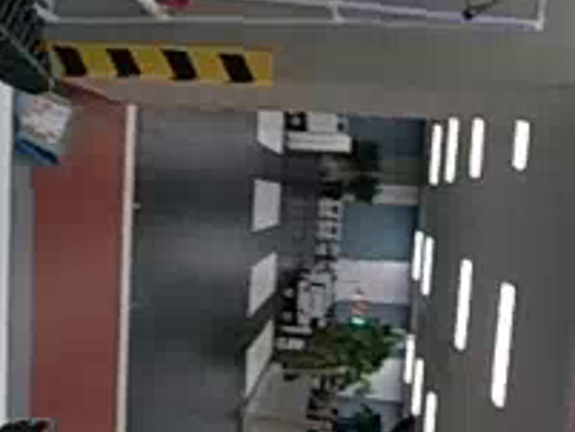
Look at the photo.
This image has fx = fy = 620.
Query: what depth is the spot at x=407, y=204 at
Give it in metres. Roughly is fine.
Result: Close to 14.60 m.
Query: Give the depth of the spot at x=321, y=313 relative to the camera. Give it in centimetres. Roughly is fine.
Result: The spot at x=321, y=313 sits about 961 cm away.
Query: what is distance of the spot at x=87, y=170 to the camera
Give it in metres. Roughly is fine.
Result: Looks like 2.62 m.
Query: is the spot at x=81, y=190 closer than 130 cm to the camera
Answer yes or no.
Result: no
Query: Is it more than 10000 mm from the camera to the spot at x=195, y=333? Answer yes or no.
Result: no
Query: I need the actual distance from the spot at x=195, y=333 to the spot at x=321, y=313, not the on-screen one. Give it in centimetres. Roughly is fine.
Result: Best guess: 524 cm.
